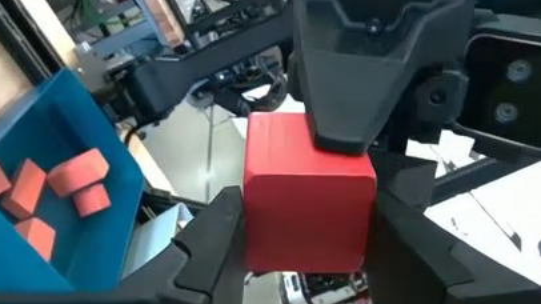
How far into the scene is point (107,4), counting from the camera (millimeters)? No need to be exact.
2415
At what distance from the camera does the red block at (308,191) appear (millimeters)? No need to be exact.
94
which one closer to camera, point (324,152) or point (225,287)?
point (225,287)
From the camera, how far is point (233,252) (millimeters)? No need to be exact.
82
